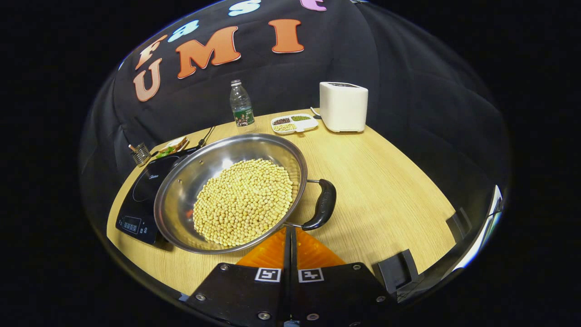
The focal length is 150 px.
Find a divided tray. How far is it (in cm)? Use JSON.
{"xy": [292, 123], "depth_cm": 48.6}
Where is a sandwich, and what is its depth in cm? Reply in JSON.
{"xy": [170, 145], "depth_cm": 45.1}
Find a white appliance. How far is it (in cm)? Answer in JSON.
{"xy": [342, 106], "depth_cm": 36.7}
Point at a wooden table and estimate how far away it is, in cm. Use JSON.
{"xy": [390, 195], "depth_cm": 22.5}
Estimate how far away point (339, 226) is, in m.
0.196
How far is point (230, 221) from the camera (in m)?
0.200
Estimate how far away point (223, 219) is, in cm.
20.3
